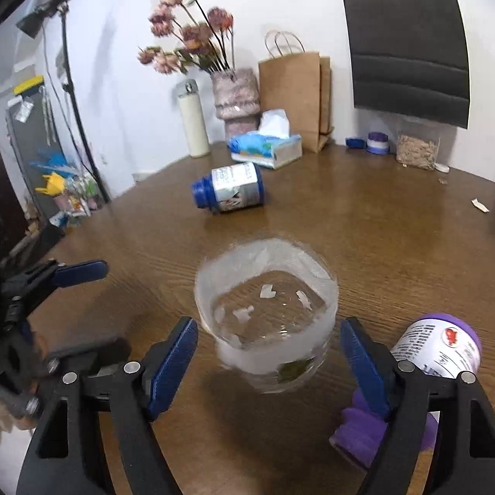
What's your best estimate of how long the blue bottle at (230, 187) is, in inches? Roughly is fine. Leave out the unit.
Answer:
4
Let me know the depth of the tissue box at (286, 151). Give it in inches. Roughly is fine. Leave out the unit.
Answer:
18
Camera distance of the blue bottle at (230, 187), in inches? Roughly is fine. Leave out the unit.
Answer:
12
